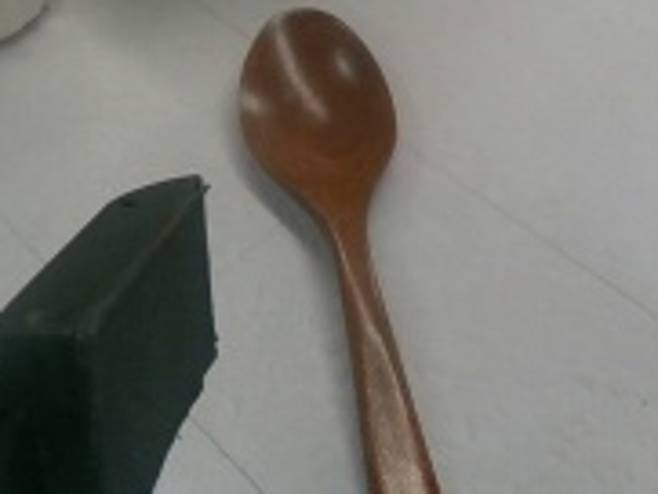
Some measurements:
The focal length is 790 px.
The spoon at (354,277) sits nineteen centimetres from the camera.
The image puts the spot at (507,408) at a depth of eighteen centimetres.
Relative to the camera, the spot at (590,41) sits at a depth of twenty-five centimetres.
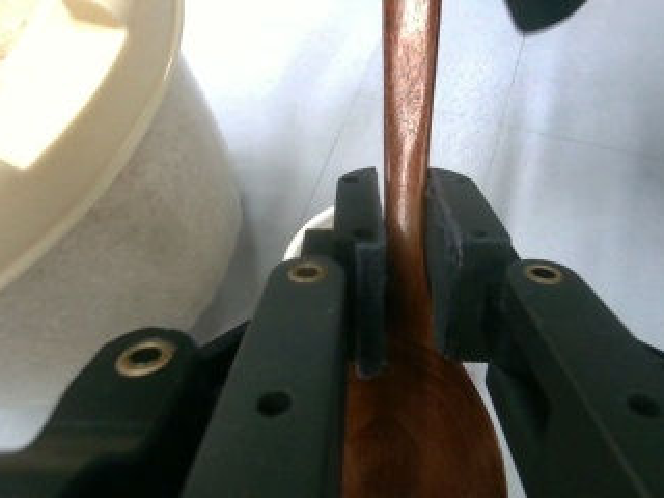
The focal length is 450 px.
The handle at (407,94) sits ten centimetres from the camera.
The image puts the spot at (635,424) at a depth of five centimetres.
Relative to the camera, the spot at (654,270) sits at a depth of twenty-one centimetres.
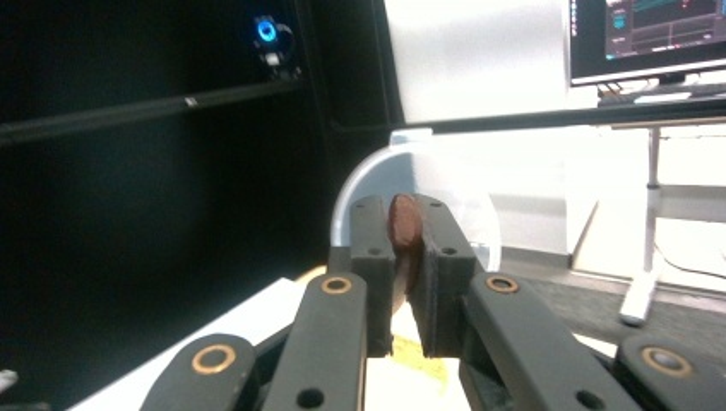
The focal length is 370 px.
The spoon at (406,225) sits nine centimetres from the camera.
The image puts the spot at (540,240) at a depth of one hundred eighty centimetres.
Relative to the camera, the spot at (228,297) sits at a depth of one hundred thirty-seven centimetres.
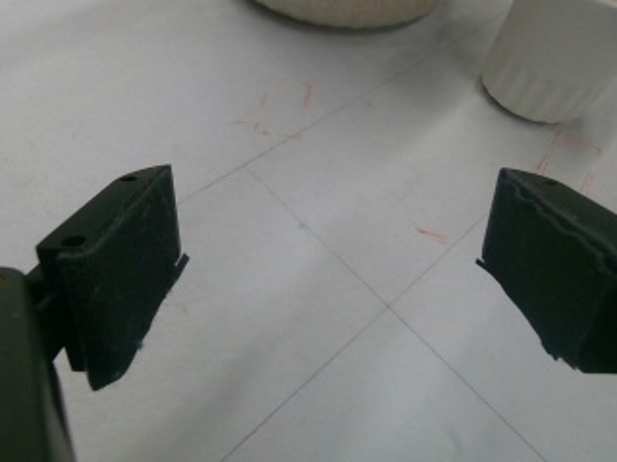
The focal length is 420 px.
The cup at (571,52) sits nineteen centimetres from the camera.
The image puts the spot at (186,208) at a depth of eighteen centimetres.
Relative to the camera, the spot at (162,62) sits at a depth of twenty-three centimetres.
